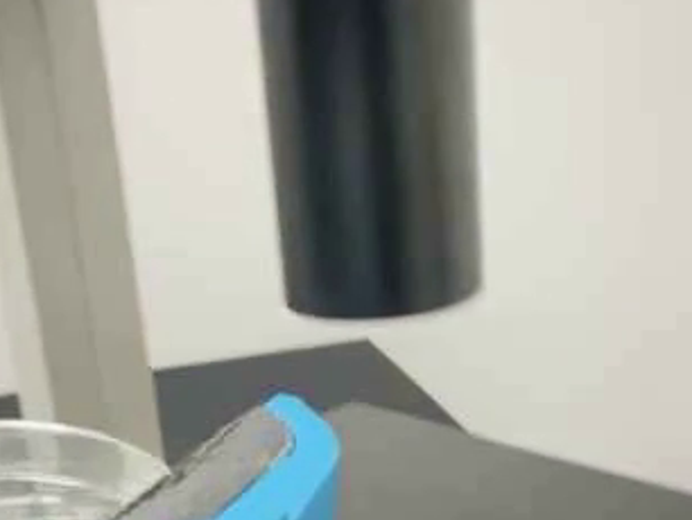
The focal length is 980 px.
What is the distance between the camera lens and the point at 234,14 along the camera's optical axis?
2.808 ft

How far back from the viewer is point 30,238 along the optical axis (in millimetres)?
300

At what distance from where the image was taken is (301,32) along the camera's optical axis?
7.55 inches

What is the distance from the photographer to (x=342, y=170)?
195mm

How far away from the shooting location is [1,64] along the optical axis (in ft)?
0.951

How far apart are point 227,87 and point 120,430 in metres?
0.585

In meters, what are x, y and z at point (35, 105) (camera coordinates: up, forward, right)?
(0.047, 0.298, -0.094)

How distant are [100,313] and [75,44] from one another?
8.5 cm

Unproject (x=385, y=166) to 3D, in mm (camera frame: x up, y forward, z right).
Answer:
(18, 194, 8)

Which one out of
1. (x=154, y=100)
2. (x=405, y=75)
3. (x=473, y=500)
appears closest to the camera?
(x=405, y=75)

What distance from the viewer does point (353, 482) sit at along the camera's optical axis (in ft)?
0.936

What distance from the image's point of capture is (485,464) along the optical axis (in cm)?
29.1

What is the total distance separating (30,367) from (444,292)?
0.164m

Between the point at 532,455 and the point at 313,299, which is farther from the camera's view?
the point at 532,455

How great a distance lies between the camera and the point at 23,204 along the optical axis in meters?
0.297

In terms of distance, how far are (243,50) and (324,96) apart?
693 mm

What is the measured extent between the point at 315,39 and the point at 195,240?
0.720 m

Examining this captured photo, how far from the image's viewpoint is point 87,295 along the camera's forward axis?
0.313 m

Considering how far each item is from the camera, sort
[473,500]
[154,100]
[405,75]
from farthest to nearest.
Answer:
[154,100] > [473,500] > [405,75]

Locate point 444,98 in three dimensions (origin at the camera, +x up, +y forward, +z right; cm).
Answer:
(3.1, 19.6, 1.9)

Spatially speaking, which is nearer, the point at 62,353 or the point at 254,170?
the point at 62,353

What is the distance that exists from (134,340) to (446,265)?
0.511 ft

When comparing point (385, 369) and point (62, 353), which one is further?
point (385, 369)
